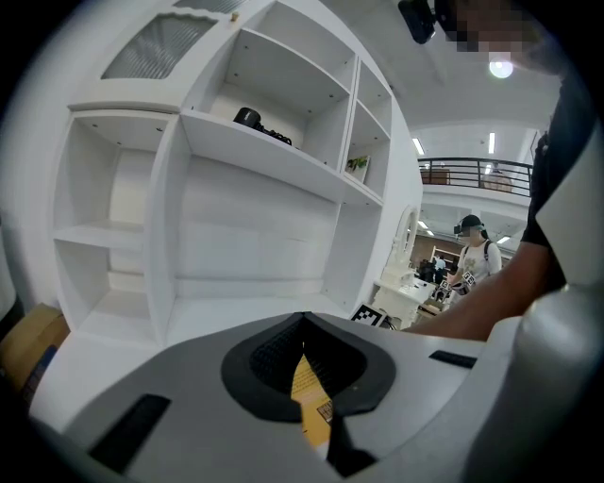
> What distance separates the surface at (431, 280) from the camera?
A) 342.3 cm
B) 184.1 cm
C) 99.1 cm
A
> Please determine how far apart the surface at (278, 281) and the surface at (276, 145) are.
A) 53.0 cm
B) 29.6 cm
A
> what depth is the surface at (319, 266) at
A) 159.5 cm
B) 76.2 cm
B
